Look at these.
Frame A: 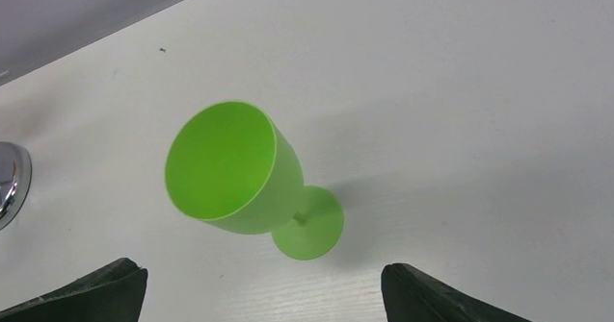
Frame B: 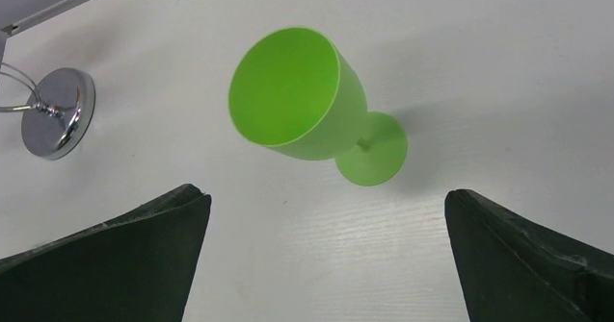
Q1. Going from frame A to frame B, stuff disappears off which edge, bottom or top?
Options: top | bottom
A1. top

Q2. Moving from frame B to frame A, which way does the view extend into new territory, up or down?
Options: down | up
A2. up

